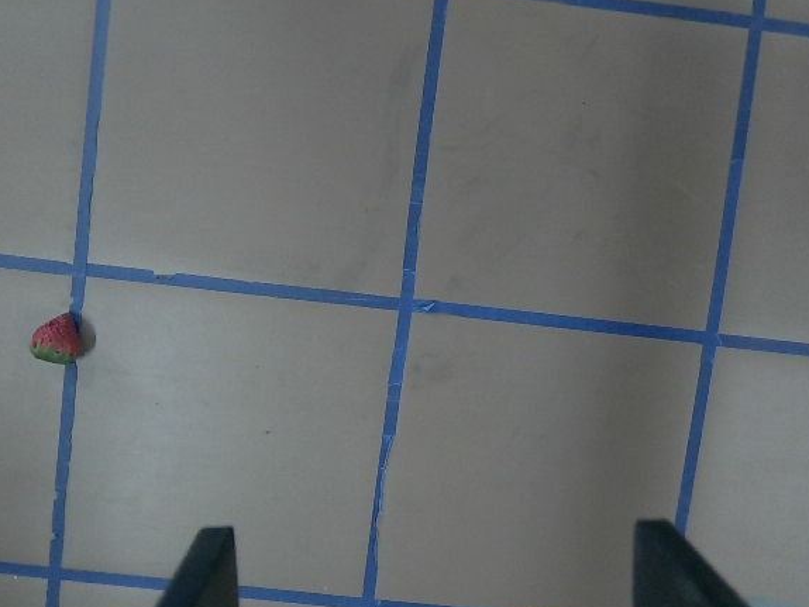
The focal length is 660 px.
the strawberry horizontal side vs hand: left
the strawberry distance along gripper axis (metres): 0.298
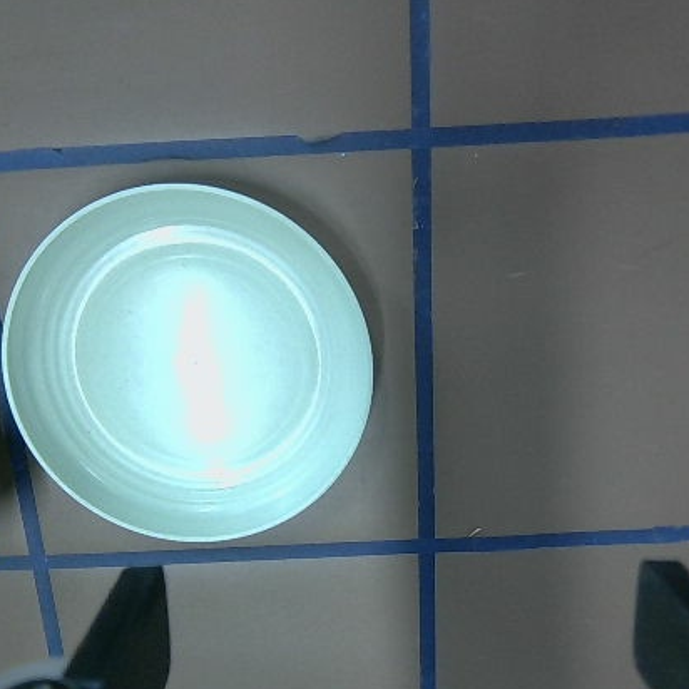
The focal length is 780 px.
the plate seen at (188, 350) horizontal side vs hand: left
the plate distance along gripper axis (metres): 0.273
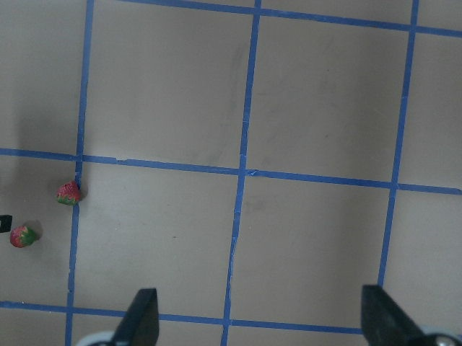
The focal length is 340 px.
the strawberry seen at (68, 194) horizontal side vs hand: left
the strawberry seen at (68, 194) distance along gripper axis (metres): 0.311
